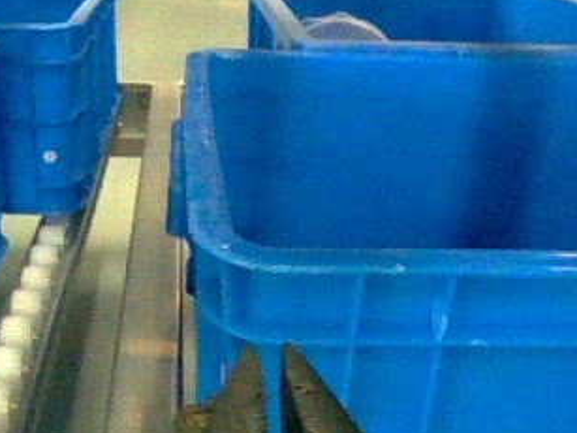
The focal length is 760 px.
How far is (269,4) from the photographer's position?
697mm

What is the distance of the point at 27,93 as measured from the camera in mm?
575

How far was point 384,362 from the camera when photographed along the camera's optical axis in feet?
0.810

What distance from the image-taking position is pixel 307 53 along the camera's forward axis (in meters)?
0.524

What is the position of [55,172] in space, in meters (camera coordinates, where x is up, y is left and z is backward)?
(0.037, 0.193, -0.611)

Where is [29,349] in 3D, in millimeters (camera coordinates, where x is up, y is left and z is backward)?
(-86, 169, -480)

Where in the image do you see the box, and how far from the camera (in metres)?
[525, 379], 0.257 metres

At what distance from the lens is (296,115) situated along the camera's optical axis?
538mm

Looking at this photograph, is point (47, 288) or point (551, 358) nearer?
point (551, 358)

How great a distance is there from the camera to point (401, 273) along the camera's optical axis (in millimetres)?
230

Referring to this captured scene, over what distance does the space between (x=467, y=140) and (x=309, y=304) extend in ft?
1.191

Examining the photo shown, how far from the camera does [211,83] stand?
514mm

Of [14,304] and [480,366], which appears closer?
[480,366]

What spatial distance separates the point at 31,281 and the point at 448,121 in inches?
12.79

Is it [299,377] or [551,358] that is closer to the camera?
[299,377]

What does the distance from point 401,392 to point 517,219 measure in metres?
0.377

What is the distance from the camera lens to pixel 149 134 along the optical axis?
2.662ft

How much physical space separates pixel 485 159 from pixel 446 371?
348mm
